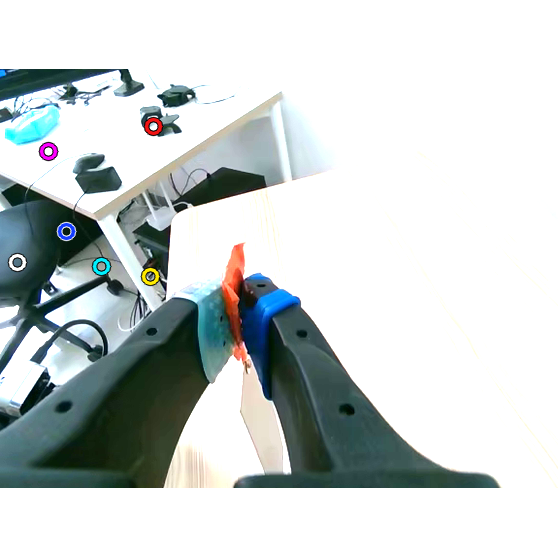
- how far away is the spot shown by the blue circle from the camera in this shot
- Around 1.4 m
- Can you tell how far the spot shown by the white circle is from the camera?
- Around 1.2 m
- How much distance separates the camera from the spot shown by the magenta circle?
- Around 1.2 m
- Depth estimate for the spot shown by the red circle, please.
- Around 1.2 m
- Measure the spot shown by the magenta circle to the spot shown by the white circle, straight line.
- Around 0.4 m
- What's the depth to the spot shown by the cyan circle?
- Around 1.9 m
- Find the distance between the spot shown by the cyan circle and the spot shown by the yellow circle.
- Around 0.8 m
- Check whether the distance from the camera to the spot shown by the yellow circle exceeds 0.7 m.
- Yes
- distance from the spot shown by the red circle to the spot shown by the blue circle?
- Around 0.6 m
